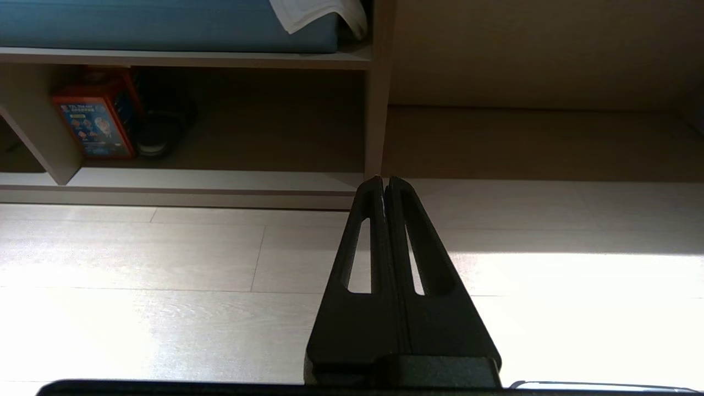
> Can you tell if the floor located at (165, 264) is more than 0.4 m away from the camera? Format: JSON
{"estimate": true}
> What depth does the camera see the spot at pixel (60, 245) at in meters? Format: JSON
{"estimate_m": 0.886}
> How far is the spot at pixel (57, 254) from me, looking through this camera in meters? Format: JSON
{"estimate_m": 0.867}
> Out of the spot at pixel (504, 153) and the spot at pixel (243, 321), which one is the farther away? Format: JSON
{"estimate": "spot at pixel (504, 153)"}
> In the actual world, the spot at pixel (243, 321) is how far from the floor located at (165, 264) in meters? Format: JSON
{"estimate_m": 0.256}
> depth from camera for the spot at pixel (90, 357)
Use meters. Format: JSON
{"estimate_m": 0.709}
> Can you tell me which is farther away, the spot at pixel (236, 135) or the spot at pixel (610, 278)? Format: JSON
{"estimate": "spot at pixel (236, 135)"}
